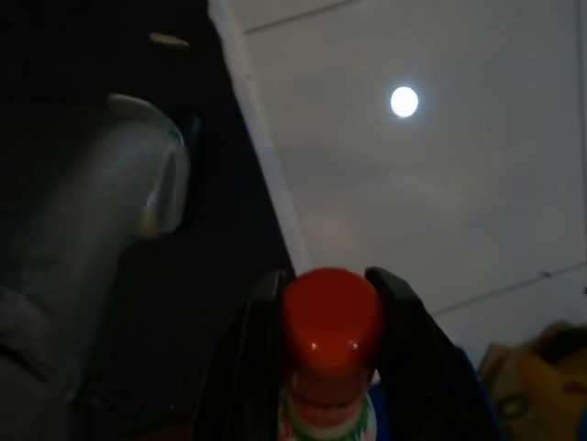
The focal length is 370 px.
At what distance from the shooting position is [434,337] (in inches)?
2.89

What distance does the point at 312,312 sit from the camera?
0.081m

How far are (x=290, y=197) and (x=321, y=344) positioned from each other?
531 millimetres

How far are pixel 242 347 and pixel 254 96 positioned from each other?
1.737 ft

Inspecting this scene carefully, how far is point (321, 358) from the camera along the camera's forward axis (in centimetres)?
7.6

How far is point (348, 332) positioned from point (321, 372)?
10mm

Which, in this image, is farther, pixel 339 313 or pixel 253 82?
pixel 253 82

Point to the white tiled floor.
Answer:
(440,175)

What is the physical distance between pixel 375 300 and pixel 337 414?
3.1 cm

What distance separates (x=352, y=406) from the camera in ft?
0.295

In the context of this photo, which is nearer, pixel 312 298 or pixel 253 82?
pixel 312 298

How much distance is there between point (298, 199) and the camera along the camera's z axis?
2.042 ft

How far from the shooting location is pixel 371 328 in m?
0.079

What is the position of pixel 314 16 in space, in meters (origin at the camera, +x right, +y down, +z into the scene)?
(0.031, -0.298, 0.556)

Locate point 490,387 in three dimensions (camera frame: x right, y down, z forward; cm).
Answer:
(41.0, 35.7, 77.3)

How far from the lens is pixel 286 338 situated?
0.080 metres

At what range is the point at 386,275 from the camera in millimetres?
91
